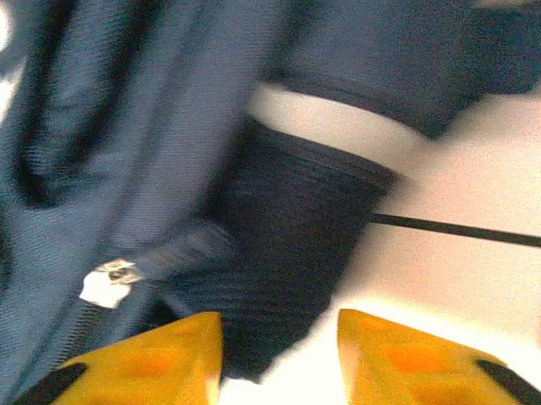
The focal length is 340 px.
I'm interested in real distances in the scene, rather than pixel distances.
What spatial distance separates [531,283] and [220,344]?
0.110 meters

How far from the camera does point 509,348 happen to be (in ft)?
0.387

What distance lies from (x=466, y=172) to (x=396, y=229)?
0.034 meters

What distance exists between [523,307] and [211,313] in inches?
4.34

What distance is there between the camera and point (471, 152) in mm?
129

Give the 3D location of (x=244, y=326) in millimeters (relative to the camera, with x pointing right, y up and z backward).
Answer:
(-8, -38, -104)

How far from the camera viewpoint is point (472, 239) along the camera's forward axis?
0.126m

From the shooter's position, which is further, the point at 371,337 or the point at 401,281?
the point at 401,281

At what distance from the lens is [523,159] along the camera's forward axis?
0.123m

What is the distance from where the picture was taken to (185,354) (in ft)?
0.221

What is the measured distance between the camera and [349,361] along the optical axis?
0.081 meters

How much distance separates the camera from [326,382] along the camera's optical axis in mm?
136

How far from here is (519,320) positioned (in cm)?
11.8

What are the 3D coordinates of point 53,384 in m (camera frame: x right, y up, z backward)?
(-0.038, -0.031, -0.058)

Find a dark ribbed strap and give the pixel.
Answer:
[296, 245]

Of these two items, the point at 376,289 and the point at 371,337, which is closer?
the point at 371,337

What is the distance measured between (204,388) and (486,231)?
113 mm

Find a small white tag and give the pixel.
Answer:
(106, 287)
